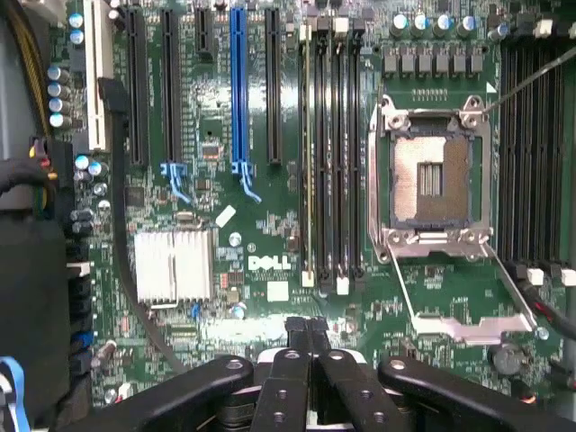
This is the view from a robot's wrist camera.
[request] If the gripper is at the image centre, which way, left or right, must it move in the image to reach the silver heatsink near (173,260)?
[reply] Left.
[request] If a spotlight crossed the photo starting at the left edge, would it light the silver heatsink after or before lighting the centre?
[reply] Before.
